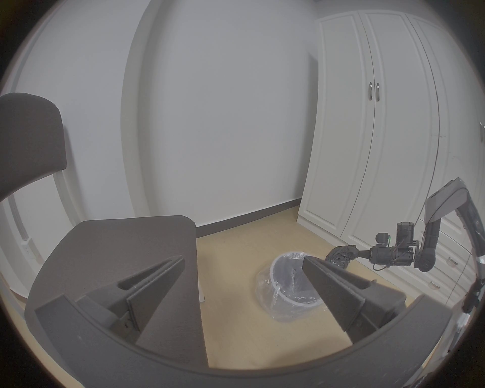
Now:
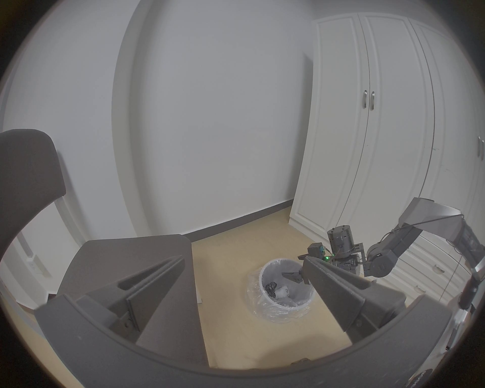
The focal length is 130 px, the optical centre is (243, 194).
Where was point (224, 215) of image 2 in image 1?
[231, 211]
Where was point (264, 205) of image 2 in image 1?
[272, 203]
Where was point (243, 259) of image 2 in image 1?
[250, 256]
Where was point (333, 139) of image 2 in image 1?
[342, 132]
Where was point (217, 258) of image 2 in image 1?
[222, 255]
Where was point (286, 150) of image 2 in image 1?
[293, 146]
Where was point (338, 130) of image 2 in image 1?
[346, 123]
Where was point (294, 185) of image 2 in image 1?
[302, 183]
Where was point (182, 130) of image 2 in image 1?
[190, 120]
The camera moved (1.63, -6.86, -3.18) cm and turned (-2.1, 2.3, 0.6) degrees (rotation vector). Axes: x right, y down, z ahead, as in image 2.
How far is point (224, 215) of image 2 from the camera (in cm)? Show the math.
Match in image 1: (231, 211)
Lens distortion: small
Without the rotation = (231, 211) rotated by (2.1, -2.3, -0.6) degrees = (226, 206)
Shift in y = 206 - 215 = -9 px, too small to triangulate
Depth ~ 96.3 cm
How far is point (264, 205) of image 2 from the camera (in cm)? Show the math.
Match in image 1: (272, 203)
Lens distortion: small
Without the rotation = (272, 203) rotated by (2.1, -2.3, -0.6) degrees = (267, 198)
Shift in y = 198 - 205 = -7 px, too small to triangulate
Depth ~ 120.2 cm
